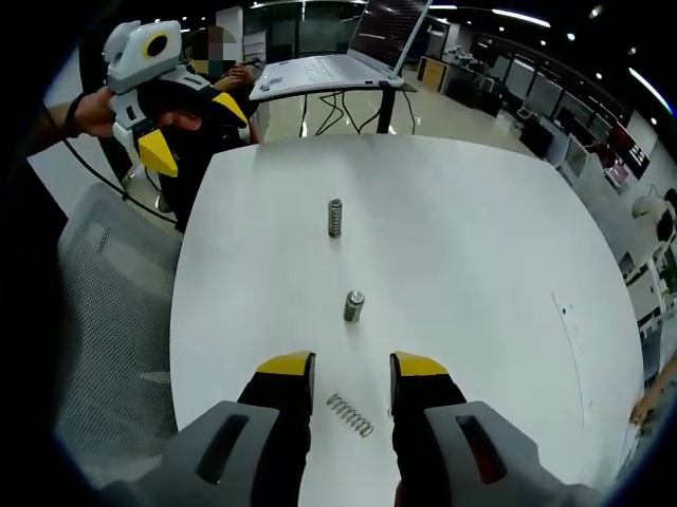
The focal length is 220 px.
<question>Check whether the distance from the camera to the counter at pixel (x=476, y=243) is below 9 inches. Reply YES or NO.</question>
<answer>NO.</answer>
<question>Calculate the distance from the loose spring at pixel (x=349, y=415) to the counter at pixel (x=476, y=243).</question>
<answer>Best guess: 11 inches.</answer>
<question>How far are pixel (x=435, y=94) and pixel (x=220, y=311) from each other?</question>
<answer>Roughly 198 inches in a straight line.</answer>
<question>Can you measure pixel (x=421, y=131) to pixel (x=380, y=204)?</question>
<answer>Roughly 96 inches.</answer>
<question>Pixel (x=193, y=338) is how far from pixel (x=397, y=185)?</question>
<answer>It's about 15 inches.</answer>
